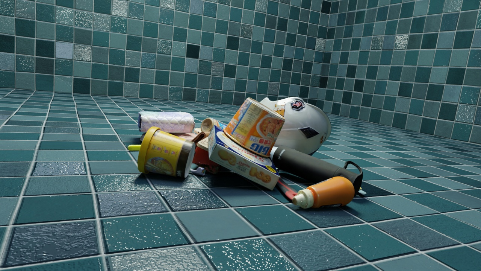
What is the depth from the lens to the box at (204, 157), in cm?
99.4
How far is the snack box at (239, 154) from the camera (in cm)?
90.0
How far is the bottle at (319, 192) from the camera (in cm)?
76.2
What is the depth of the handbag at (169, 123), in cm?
126.2
